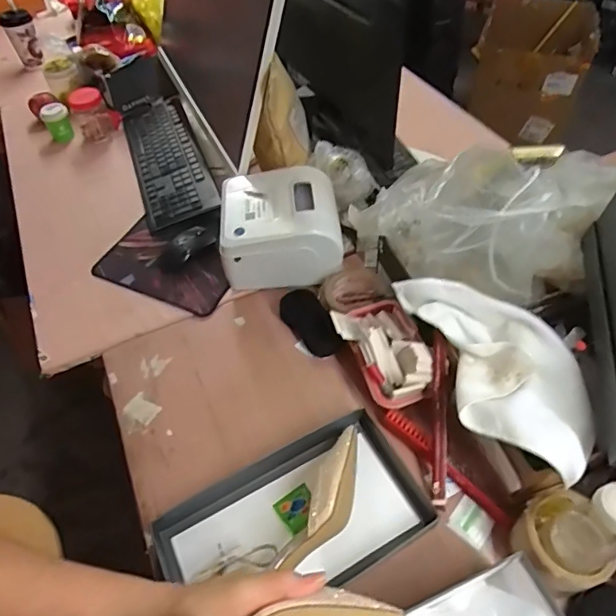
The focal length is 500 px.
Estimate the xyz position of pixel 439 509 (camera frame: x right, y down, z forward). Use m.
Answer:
(0.159, 0.242, 0.627)

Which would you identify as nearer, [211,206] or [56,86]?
[211,206]

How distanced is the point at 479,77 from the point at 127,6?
1327mm

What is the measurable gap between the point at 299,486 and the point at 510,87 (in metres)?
1.82

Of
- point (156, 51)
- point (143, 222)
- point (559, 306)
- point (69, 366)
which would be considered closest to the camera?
point (559, 306)

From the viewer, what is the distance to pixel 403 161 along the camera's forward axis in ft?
3.48

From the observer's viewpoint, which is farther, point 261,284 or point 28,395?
point 28,395

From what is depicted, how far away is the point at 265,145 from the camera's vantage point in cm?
88.4

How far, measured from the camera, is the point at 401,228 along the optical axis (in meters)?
0.78

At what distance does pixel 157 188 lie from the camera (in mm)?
989

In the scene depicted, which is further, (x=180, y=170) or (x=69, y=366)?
(x=180, y=170)

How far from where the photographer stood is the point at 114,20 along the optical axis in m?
1.20

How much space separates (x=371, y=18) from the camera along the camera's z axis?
728 millimetres

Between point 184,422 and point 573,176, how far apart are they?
614mm

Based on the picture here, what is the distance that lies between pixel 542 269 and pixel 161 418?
0.56 metres

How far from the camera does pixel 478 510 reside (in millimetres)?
630

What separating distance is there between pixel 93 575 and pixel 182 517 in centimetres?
27.8

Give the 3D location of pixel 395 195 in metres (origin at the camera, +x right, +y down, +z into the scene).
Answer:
(0.142, -0.185, 0.811)

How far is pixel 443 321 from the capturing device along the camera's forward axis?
640 mm

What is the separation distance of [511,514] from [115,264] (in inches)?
29.06

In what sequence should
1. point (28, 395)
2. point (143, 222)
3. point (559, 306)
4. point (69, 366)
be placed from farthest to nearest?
point (28, 395), point (143, 222), point (69, 366), point (559, 306)

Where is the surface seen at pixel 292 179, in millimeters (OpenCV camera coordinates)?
(-27, -216, 828)

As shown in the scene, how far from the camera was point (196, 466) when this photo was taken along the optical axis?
678mm
